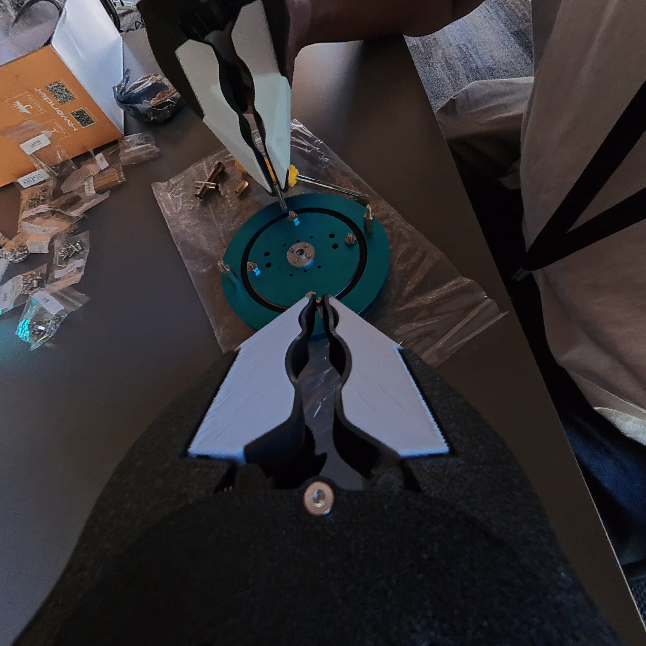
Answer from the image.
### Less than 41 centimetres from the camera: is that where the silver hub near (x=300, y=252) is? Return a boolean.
true

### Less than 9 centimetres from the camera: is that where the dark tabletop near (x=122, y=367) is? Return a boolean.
false

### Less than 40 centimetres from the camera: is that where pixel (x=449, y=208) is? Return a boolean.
true

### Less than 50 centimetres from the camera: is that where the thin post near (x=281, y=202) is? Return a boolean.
true

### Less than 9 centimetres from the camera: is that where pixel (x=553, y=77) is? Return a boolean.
false

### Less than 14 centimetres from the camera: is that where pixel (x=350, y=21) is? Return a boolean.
false

